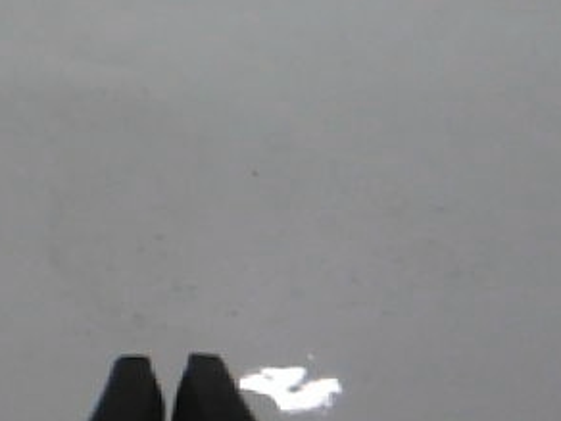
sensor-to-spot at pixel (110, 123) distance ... 14 centimetres
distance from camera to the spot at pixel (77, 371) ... 14 centimetres
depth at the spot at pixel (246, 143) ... 14 centimetres
